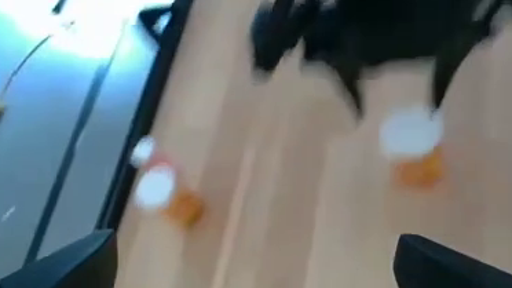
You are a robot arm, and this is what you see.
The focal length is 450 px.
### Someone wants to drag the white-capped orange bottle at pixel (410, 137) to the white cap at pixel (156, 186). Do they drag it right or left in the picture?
left

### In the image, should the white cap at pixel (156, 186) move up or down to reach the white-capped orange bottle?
up

